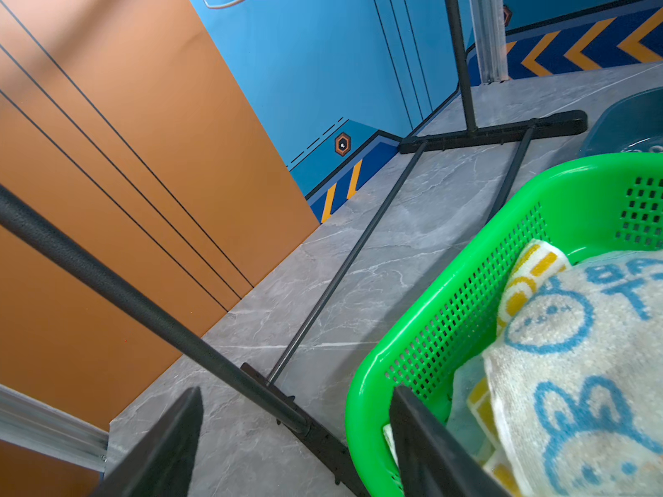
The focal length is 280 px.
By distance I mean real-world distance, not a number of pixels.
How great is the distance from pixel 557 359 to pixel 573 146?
0.442 meters

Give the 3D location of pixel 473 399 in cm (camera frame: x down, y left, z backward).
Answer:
(12.6, -12.5, -26.8)

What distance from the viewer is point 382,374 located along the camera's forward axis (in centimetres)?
27.1

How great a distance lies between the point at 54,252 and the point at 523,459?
11.16 inches

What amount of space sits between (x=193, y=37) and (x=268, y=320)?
455mm

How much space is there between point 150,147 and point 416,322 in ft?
1.476

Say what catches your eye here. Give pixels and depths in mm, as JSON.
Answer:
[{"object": "grey table", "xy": [381, 257], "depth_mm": 495}]

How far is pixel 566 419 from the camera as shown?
0.537 ft

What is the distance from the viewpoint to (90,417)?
1.599ft

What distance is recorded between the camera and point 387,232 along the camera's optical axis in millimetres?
531

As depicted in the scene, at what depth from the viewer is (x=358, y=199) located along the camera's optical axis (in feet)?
2.131

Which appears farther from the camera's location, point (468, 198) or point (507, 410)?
point (468, 198)

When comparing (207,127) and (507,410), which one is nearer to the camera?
(507,410)

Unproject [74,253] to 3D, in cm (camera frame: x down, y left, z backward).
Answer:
(0.3, 15.5, -15.1)

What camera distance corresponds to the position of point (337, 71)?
0.559 meters

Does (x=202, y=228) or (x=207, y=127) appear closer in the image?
(x=207, y=127)

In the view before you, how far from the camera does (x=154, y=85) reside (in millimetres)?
392

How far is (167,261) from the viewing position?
0.480m
